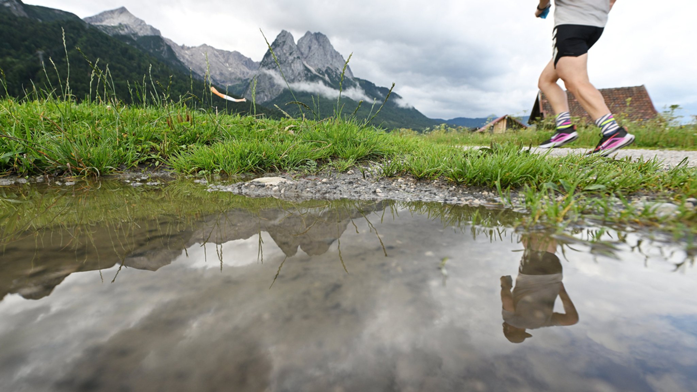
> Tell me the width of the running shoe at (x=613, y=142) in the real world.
around 0.09 m
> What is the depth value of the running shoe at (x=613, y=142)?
around 1.97 m
